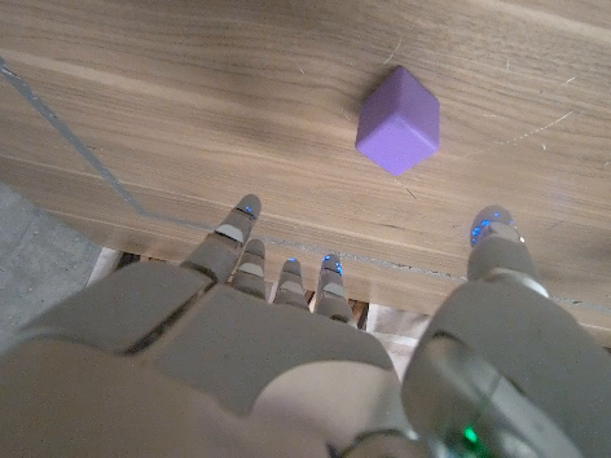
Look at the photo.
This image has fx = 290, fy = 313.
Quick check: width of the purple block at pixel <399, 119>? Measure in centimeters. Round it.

The purple block at pixel <399, 119>: about 6cm.

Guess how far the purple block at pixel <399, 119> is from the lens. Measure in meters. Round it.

0.17m or so.

